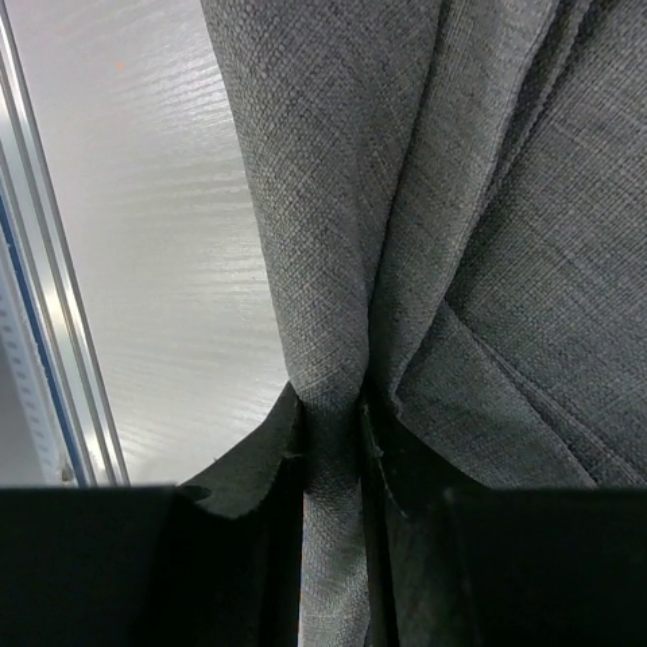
[request] Advance the TCP 0.03 meters along its approach direction: would it remain short of the cloth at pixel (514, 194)?
1) Yes
2) No
[reply] 2
[request] Left or right: which way must the jaws travel to line up with the cloth?
1) right
2) left
[reply] 1
